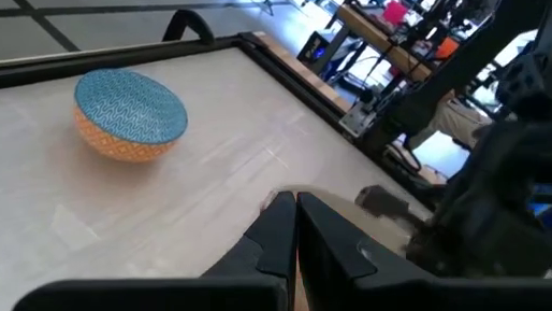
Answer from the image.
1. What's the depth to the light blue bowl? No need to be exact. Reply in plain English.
Roughly 15 in from the viewpoint.
